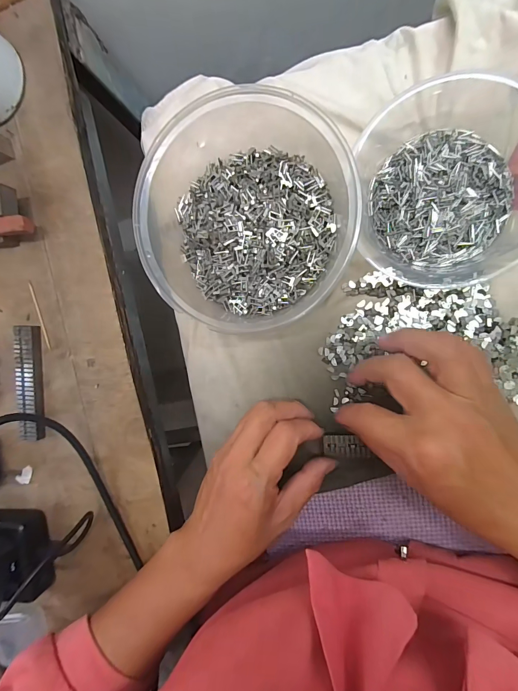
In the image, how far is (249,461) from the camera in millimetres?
219

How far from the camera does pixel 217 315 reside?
22.7 cm

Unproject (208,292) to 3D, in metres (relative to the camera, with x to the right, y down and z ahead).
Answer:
(-0.036, -0.038, 0.242)

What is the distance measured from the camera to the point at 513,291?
0.766 feet

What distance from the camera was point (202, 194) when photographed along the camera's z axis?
0.24 m

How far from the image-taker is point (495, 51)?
219mm

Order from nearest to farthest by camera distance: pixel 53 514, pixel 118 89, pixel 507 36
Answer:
pixel 507 36 < pixel 53 514 < pixel 118 89

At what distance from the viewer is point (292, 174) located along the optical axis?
0.750 feet

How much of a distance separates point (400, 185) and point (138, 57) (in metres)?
0.32

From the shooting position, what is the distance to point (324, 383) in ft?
0.89

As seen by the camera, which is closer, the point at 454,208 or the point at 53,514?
the point at 454,208

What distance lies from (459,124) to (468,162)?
35mm

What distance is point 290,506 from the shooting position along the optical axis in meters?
0.23

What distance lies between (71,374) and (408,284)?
0.926 ft

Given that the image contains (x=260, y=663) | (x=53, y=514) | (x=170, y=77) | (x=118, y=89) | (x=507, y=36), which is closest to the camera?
(x=260, y=663)

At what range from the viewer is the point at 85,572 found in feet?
0.99

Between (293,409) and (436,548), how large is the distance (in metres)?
0.15

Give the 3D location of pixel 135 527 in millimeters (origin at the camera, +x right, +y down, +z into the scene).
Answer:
(-105, 154, 288)

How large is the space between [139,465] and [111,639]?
0.367 feet

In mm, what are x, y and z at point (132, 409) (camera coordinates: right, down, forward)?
(-105, 53, 280)

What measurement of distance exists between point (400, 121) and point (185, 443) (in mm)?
345

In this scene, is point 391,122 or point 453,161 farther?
point 391,122

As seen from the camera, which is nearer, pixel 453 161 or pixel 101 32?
pixel 453 161
